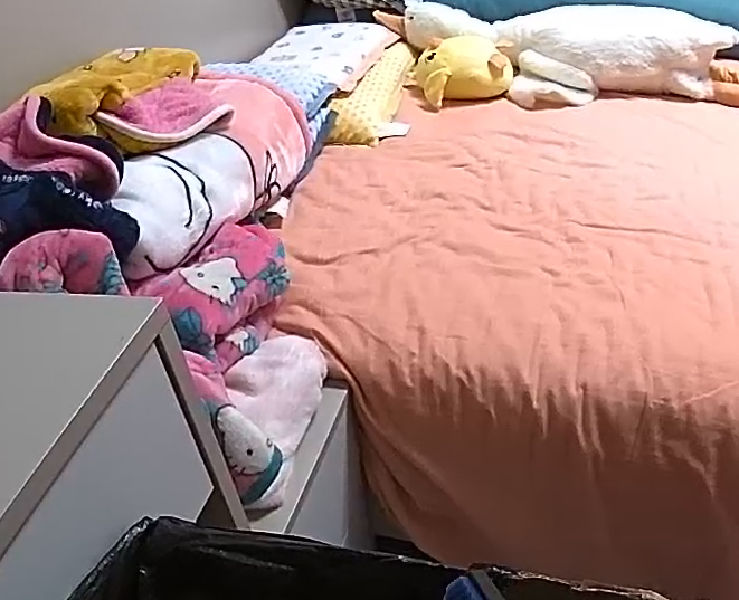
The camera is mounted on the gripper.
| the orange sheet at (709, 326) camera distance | 79.3 cm |
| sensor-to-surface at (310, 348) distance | 81.9 cm |
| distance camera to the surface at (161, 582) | 38.7 cm |
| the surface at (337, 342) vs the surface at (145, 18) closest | the surface at (337, 342) |
